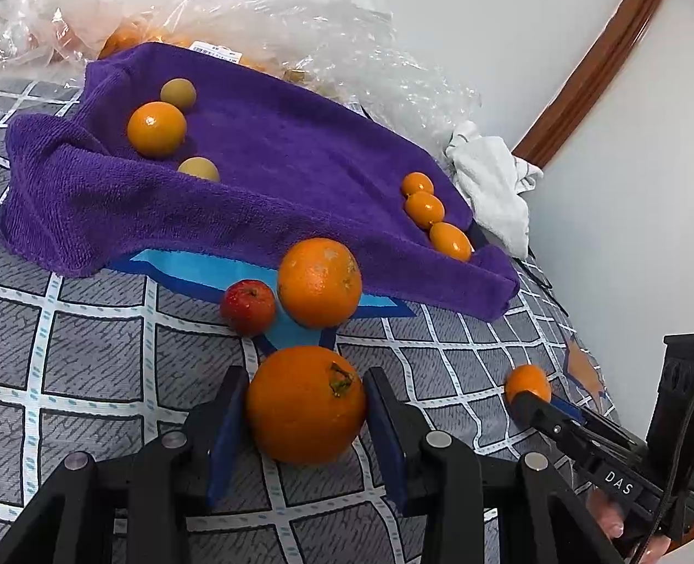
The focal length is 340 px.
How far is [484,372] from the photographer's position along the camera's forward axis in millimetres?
213

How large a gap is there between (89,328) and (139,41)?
33.3cm

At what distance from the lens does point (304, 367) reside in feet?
0.322

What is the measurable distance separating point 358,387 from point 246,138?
0.685 ft

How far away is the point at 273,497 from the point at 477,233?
29.5 centimetres

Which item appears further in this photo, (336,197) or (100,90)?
(336,197)

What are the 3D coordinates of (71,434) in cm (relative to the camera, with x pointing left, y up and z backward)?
(7.8, -4.4, -6.5)

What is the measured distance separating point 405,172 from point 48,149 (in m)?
0.343

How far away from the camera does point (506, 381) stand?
220 mm

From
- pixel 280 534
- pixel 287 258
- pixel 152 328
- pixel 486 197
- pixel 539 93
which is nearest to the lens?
pixel 280 534

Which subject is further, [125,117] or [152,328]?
[125,117]

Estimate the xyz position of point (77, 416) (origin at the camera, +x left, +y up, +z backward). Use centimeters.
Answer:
(7.8, -4.0, -7.0)

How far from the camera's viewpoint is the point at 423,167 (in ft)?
1.220

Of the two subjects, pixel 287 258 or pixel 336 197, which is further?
pixel 336 197

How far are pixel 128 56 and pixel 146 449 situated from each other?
0.894 feet

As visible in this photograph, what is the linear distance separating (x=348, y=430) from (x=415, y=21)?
1.728ft

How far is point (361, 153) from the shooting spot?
0.340 metres

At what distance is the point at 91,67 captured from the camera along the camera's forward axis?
14.4cm

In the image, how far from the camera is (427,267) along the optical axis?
20.2cm

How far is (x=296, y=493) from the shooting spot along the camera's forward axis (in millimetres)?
96

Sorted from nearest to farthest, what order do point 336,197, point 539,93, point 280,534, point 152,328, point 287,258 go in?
point 280,534, point 152,328, point 287,258, point 336,197, point 539,93

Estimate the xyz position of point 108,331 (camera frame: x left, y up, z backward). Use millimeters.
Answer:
(81, -17, -94)

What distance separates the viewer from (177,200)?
0.116m
